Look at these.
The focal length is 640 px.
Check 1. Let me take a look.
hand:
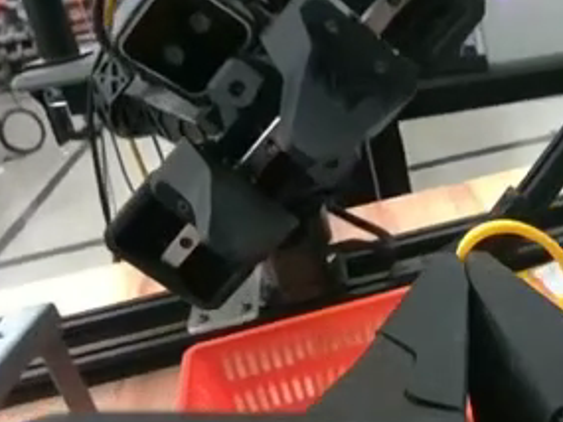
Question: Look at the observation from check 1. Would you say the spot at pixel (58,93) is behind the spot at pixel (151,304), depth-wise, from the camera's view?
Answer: yes

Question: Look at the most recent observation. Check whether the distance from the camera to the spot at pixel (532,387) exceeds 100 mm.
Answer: no

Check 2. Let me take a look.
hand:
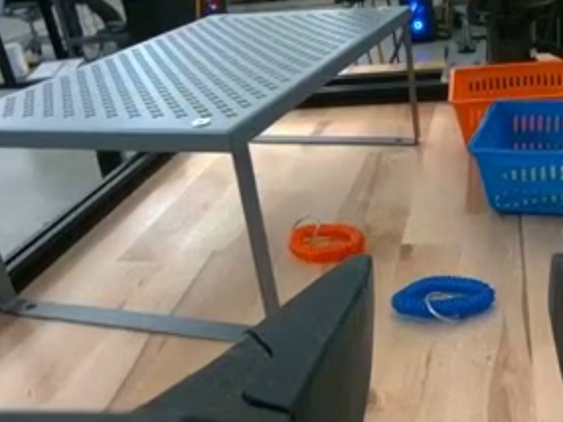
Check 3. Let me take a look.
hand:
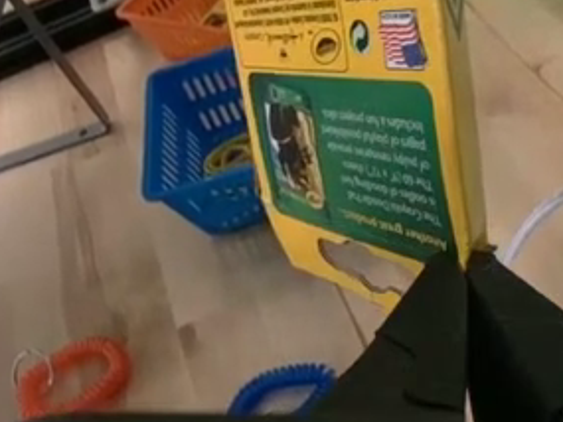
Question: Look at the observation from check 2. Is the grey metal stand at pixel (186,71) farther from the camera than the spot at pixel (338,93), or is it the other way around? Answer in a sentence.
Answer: I'd go with the spot at pixel (338,93).

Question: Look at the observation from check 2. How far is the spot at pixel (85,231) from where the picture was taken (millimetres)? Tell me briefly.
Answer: Estimated at 576 mm.

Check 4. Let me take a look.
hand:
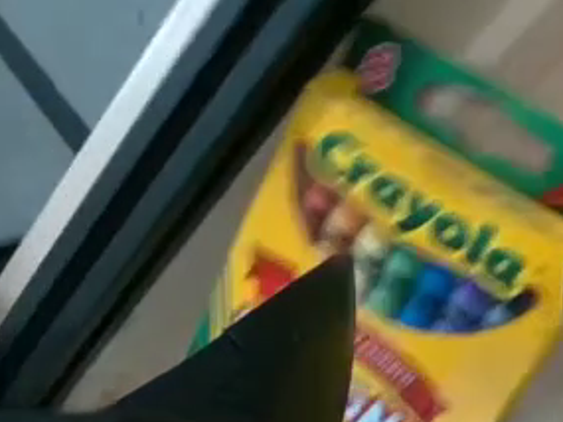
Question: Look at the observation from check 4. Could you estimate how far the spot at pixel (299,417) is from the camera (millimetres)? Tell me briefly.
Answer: Approximately 73 mm.

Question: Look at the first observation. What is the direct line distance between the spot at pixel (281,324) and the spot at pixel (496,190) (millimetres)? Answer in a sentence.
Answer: My estimate is 287 mm.

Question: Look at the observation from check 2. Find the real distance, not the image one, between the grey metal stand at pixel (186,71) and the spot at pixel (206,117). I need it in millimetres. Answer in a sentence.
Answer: That's roughly 114 mm.

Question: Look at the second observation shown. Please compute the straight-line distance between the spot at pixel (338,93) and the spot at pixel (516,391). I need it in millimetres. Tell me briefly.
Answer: roughly 522 mm

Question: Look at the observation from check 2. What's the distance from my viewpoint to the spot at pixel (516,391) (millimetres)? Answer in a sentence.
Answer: The camera is 313 mm from the spot at pixel (516,391).

